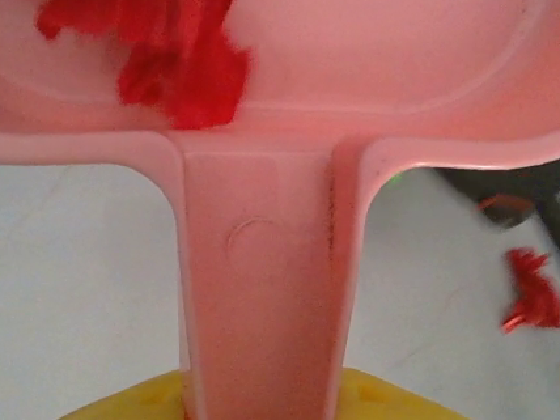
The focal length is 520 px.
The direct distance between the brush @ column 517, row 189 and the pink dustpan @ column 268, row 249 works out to 234 mm.
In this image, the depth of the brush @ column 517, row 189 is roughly 271 mm.
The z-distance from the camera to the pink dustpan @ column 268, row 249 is 73 mm.
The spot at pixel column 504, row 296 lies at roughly 447 mm from the camera.
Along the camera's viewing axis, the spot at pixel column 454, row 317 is 432 mm out.
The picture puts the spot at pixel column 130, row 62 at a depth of 92 mm.
